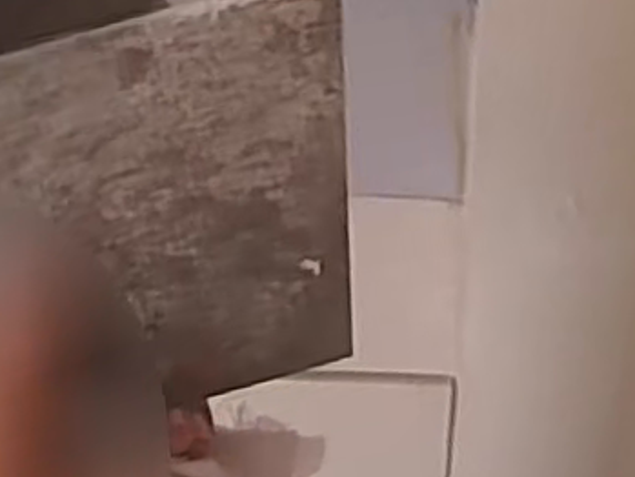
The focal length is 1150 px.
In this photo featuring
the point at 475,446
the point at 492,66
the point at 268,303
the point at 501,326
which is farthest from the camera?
the point at 475,446

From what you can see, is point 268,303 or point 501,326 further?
point 501,326

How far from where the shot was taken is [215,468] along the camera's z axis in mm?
328

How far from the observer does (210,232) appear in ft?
1.012

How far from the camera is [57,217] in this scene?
311 millimetres

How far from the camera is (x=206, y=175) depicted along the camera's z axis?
30.8 centimetres

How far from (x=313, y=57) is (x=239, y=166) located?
0.113 ft

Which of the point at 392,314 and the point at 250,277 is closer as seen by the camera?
the point at 250,277

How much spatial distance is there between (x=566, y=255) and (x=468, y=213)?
0.045m

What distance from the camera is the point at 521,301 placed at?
0.472 meters

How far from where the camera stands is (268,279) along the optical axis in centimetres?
30.6

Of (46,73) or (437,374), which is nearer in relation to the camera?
(46,73)

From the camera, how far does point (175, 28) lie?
0.309 m

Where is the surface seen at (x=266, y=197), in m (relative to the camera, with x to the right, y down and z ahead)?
(-0.013, -0.011, 0.307)

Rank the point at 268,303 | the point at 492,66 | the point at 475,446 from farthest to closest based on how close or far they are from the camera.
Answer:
1. the point at 475,446
2. the point at 492,66
3. the point at 268,303

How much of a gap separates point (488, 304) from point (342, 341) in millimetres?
182

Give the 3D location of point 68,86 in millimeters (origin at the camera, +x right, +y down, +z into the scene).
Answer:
(-64, -39, 312)

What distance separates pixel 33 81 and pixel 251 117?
0.057 meters

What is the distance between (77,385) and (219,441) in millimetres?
50

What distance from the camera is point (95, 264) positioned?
310 mm

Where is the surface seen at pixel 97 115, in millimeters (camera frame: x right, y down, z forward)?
(-56, -32, 312)

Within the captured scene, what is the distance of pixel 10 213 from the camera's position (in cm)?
31.4

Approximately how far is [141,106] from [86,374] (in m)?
0.071
